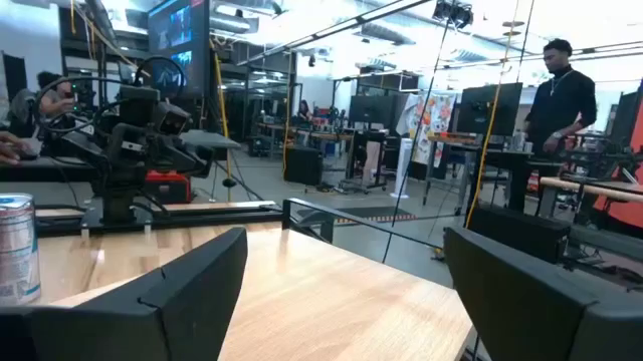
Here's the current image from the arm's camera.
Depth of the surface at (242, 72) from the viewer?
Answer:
517.9 centimetres.
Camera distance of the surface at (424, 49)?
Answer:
511.8 centimetres.
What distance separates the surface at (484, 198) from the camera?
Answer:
276.6 centimetres.
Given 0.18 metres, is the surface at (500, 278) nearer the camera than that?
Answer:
Yes.
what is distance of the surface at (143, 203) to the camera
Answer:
78.2 centimetres.
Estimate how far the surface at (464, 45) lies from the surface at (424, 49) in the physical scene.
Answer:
59.2 centimetres.
